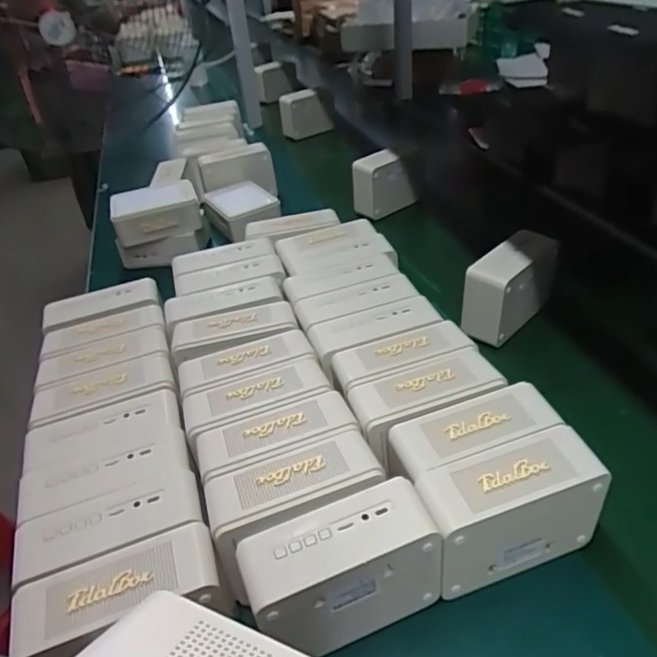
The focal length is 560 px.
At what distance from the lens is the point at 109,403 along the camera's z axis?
0.528 m

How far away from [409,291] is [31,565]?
436 mm

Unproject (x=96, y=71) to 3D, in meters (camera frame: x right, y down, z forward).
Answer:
(-0.737, -0.818, 1.769)

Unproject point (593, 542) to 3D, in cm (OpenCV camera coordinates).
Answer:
(22.3, 18.1, 47.0)

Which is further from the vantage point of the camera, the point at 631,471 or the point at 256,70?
the point at 256,70

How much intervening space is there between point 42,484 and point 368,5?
1662mm

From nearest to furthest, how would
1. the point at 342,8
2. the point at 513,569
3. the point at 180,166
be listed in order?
the point at 513,569 < the point at 180,166 < the point at 342,8

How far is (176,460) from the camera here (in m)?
0.469

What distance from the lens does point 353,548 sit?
385mm

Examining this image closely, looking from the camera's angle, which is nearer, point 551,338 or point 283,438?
point 283,438

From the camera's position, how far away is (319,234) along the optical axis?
750 millimetres

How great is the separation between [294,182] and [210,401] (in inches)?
37.03

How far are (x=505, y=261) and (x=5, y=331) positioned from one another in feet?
7.078

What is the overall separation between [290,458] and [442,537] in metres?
0.134

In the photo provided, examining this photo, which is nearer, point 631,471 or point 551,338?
point 631,471

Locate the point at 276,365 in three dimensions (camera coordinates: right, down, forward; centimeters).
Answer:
(-5.2, 3.7, 54.9)

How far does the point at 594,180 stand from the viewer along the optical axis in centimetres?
89.3

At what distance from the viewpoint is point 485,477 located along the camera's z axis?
416mm

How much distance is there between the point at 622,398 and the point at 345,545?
0.384 metres

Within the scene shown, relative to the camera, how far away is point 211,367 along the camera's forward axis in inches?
21.95

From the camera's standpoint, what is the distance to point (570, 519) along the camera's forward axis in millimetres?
433

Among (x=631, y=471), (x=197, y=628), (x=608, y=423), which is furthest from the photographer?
(x=608, y=423)

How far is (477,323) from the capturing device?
688 millimetres
